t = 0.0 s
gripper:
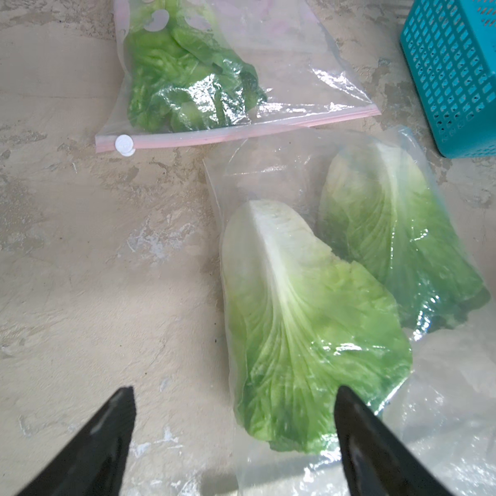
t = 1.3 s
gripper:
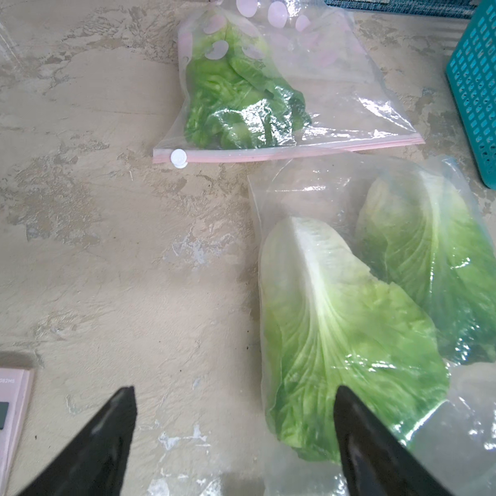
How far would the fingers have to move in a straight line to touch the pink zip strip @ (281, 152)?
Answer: The gap between the jaw tips and the pink zip strip @ (281, 152) is about 8.5 inches.
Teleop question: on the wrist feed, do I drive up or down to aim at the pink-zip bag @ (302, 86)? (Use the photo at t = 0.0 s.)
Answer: Aiming the end effector at the pink-zip bag @ (302, 86) requires, in the camera image, a move up.
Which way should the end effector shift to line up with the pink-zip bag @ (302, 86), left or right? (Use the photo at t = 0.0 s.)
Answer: Relative to my fingers, the pink-zip bag @ (302, 86) is on my right.
